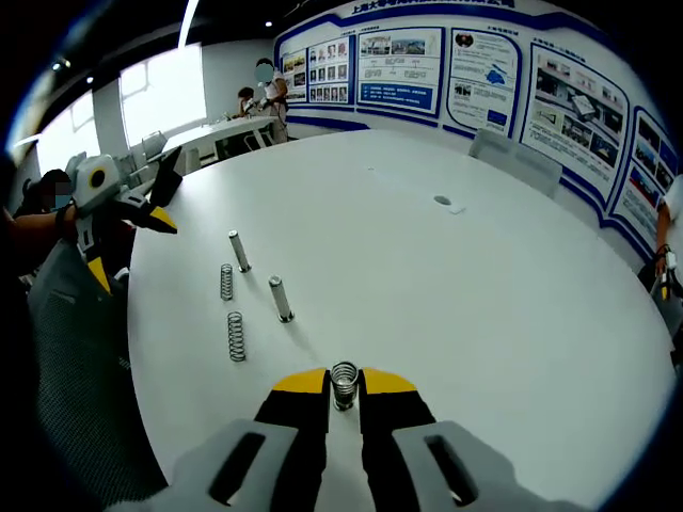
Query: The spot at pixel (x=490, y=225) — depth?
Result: 0.373 meters.
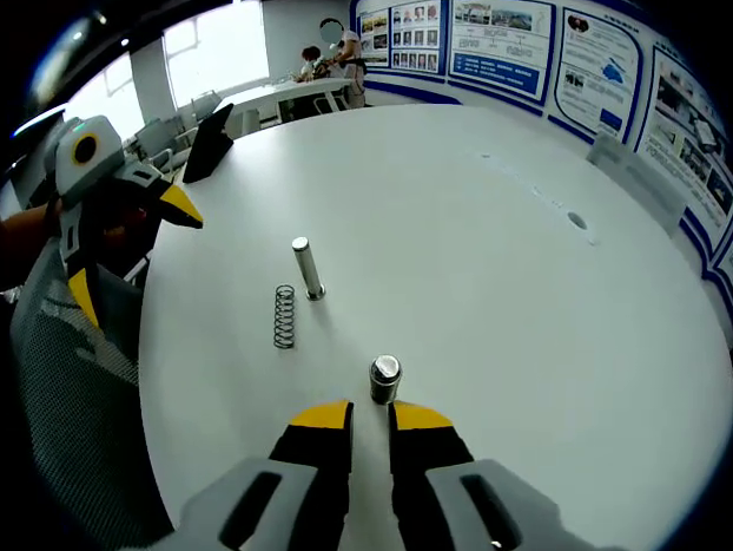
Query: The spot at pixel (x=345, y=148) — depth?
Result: 0.413 meters.
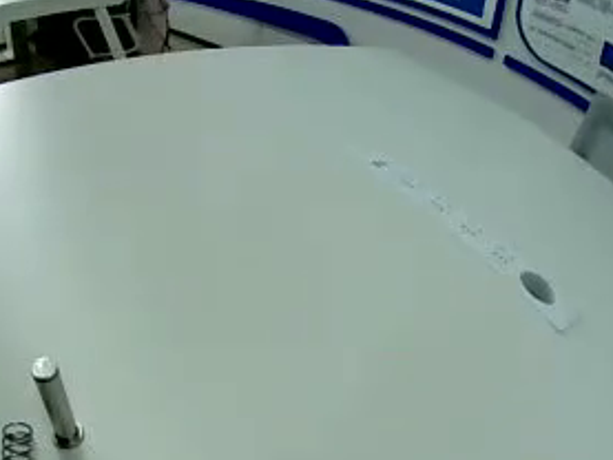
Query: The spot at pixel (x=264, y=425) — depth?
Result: 0.225 meters.
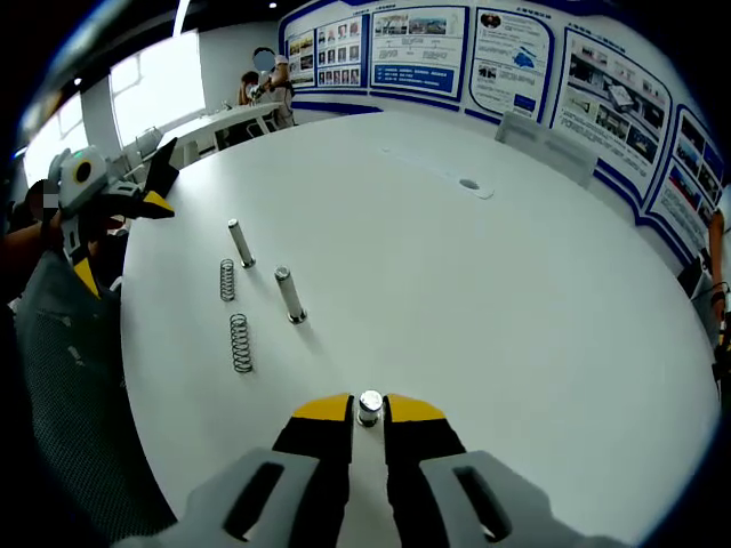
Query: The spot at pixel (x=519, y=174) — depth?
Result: 0.503 meters.
